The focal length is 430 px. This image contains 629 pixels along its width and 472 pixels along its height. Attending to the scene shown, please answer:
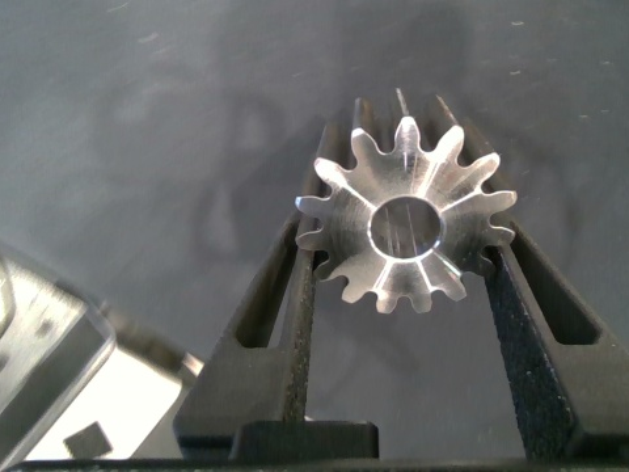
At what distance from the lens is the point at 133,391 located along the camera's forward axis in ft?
0.962

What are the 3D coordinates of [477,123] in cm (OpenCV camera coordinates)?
(5.8, -4.0, 14.6)

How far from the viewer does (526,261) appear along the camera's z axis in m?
0.090

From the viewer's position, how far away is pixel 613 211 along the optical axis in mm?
158

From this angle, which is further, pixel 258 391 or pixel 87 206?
pixel 87 206

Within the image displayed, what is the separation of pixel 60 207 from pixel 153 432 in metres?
0.189

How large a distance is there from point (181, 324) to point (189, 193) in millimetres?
71

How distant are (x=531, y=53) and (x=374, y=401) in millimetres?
183

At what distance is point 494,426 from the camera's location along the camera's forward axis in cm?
23.5

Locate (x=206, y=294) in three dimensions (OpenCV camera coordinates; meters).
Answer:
(-0.048, 0.026, 0.198)

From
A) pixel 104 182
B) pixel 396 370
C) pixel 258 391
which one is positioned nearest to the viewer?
pixel 258 391

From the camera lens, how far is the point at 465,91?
14.1 centimetres

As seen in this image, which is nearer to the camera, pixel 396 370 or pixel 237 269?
pixel 237 269

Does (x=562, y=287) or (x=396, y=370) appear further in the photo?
(x=396, y=370)

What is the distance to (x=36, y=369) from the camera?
0.970 feet

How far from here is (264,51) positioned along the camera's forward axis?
0.467 feet

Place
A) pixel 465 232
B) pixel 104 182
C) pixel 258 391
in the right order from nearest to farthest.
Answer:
pixel 258 391 → pixel 465 232 → pixel 104 182

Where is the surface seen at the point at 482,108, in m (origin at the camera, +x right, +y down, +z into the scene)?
(0.059, -0.045, 0.143)

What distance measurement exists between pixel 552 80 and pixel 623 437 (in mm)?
119

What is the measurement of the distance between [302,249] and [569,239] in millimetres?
127

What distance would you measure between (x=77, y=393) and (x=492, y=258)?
296 millimetres

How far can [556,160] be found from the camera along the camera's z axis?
14.9 cm

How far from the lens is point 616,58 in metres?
0.130
